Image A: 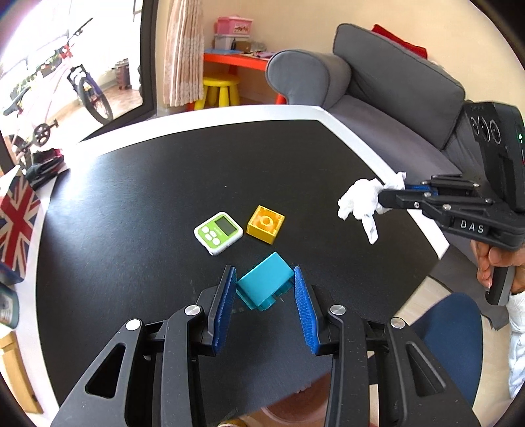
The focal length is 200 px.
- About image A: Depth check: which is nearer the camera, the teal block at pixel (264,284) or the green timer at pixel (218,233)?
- The teal block.
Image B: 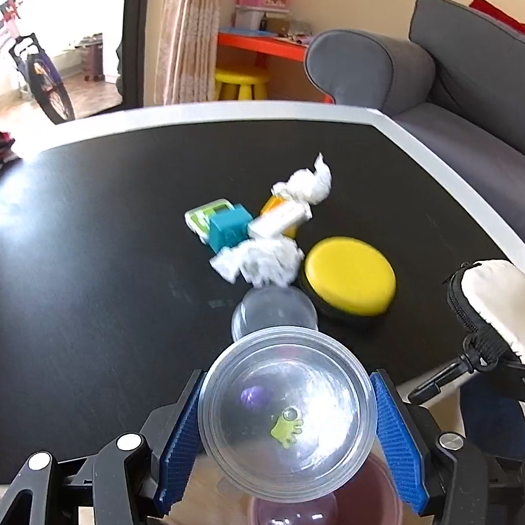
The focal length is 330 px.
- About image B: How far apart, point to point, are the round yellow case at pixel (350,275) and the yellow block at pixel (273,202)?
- 10.4cm.
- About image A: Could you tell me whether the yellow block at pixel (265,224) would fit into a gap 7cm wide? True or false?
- True.
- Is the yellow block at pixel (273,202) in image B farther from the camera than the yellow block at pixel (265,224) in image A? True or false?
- True.
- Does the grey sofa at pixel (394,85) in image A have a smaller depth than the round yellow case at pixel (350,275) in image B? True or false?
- False.
